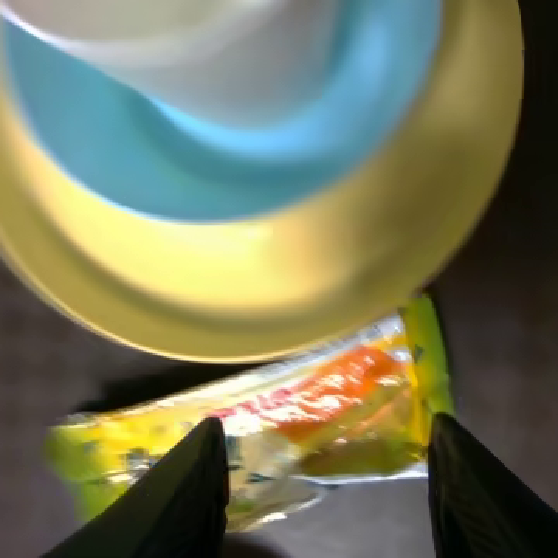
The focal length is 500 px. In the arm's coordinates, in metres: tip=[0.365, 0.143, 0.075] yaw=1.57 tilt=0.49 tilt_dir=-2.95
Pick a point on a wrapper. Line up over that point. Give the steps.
Wrapper: at (293, 406)
Where the gripper would land: (338, 396)
Gap right in the image ≈ -0.015 m
Gap up in the image ≈ -0.004 m
Image right, in the arm's axes = (cos(yaw), sin(yaw)) = (cos(1.57), sin(1.57)) = (0.001, 1.000)
Image up, in the arm's axes = (-sin(yaw), cos(yaw)) = (-1.000, 0.001)
Move = gap right × image right + gap up × image up = -0.015 × (0.001, 1.000) + (-0.004) × (-1.000, 0.001) = (0.004, -0.015) m
Goal = tip + move = (0.365, 0.143) + (0.004, -0.015) = (0.369, 0.128) m
Distance to move = √(0.004² + (-0.015)²) = 0.016 m
Lined up to begin with (within 0.02 m)? 0.016 < 0.02, so yes
